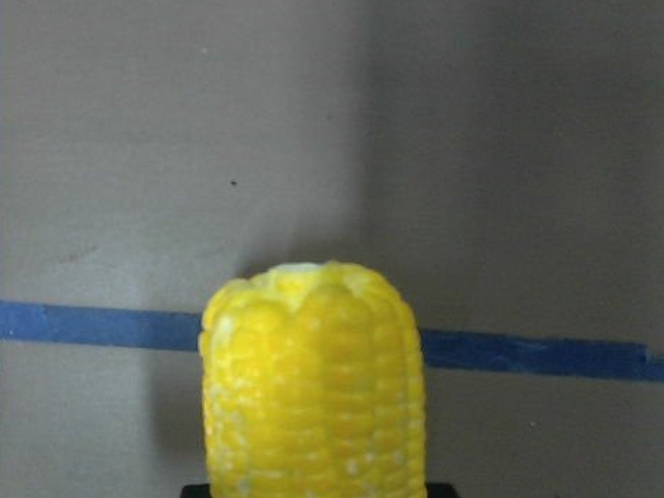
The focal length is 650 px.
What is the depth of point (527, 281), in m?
0.17
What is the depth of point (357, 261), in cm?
17.4
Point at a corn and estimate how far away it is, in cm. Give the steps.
Pixel: (310, 348)
Edge pixels: (208, 451), (423, 440)
Span in the image = √((423 - 208)² + (451 - 440)²) = 215 px
Real span ≈ 4.6 cm
Distance = focal length · real span / span in the image = 650 · 4.6 / 215 = 13.9 cm
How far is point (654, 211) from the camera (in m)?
0.17
